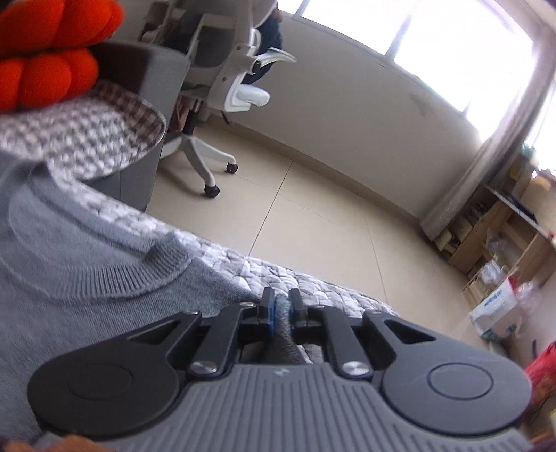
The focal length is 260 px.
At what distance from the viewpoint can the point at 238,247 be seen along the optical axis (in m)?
0.868

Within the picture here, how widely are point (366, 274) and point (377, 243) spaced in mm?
369

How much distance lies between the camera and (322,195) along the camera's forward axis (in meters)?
1.602

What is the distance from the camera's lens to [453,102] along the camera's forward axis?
4.954 ft

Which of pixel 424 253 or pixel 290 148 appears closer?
pixel 424 253

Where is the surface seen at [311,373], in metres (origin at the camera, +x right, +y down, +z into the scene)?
(0.007, 0.033, 0.053)

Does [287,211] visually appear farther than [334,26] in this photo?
No

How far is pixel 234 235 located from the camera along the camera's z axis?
0.905m

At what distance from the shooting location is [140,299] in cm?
12.9

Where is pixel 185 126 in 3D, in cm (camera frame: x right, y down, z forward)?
(-41.9, -46.4, 102.7)

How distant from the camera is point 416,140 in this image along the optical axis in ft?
5.585

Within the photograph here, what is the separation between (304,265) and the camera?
3.134 feet

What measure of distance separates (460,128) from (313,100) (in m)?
1.215

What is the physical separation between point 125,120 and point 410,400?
1.877 feet

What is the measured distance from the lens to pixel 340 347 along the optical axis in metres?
0.064

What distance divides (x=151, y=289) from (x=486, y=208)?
225.9cm

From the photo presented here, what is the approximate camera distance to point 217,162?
131.8cm

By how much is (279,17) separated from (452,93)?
62.52 inches

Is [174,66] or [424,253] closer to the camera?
[174,66]

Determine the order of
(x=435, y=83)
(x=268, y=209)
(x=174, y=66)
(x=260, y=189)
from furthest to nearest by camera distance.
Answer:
(x=435, y=83) > (x=260, y=189) > (x=268, y=209) > (x=174, y=66)

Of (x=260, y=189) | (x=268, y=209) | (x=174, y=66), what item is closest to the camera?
(x=174, y=66)

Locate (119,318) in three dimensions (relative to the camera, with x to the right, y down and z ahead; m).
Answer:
(-0.086, 0.047, 0.114)

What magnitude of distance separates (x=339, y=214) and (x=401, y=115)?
0.965 meters
